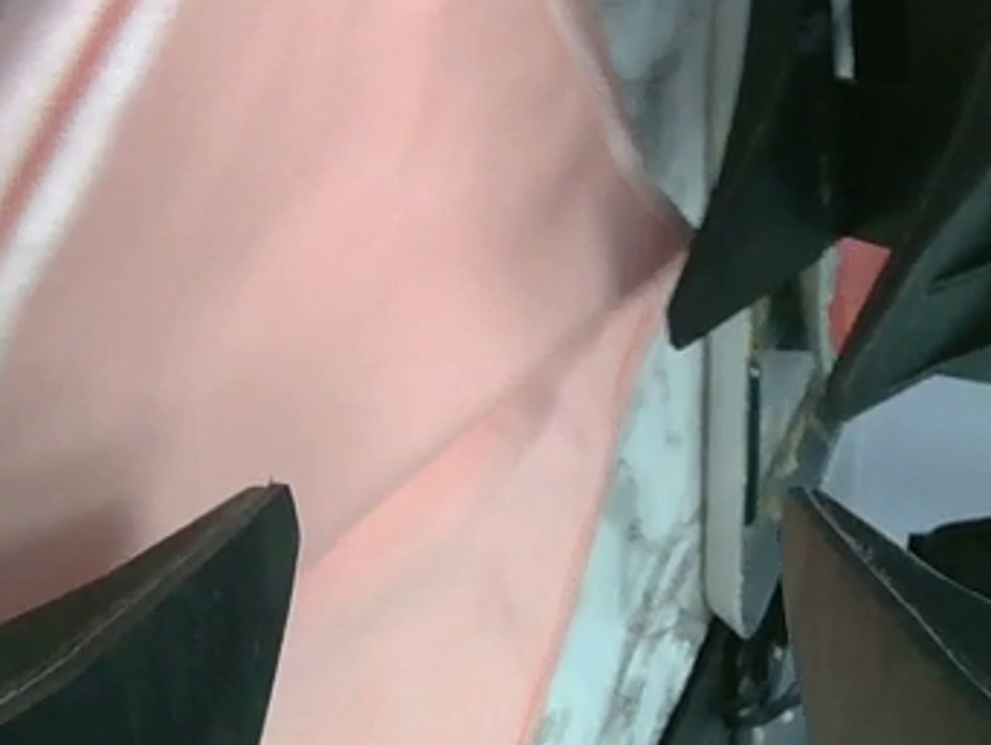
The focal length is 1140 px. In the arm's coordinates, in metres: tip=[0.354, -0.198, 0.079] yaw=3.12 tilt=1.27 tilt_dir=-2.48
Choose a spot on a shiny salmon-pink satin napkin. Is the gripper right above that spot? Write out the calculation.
Shiny salmon-pink satin napkin: pixel (273, 198)
Spot straight below the gripper: (179, 462)
Offset right in the image: about 0.025 m
Offset up in the image: about 0.038 m
Image right, in the arm's axes = (cos(yaw), sin(yaw)) = (cos(3.12), sin(3.12)) = (-1.000, 0.022)
Image up, in the arm's axes = (-sin(yaw), cos(yaw)) = (-0.022, -1.000)
Move = offset right * image right + offset up * image up = 0.025 * (-1.000, 0.022) + 0.038 * (-0.022, -1.000) = (-0.026, -0.037) m
New position = tip + move = (0.354, -0.198) + (-0.026, -0.037) = (0.328, -0.235) m
Length of the move = sqrt((-0.026)^2 + (-0.037)^2) = 0.045 m
Lined up (within 0.02 m)? 0.045 >= 0.02, so no
